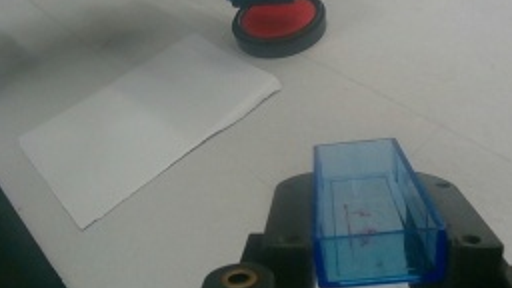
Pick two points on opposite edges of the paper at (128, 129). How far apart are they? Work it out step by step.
True size ≈ 14.5 cm
Edge pixels: (50, 185), (231, 56)
Apparent size = sqrt((231 - 50)^2 + (185 - 56)^2) = 222 px
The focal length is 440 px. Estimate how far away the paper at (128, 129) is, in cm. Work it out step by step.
Distance from the camera = focal length * true size / apparent size = 440 * 14.5 / 222 = 28.7 cm
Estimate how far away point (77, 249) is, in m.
0.230
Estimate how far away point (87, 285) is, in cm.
21.6
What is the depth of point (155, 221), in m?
0.235
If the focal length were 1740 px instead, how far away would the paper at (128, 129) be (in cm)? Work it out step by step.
Distance from the camera = focal length * true size / apparent size = 1740 * 14.5 / 222 = 113.6 cm
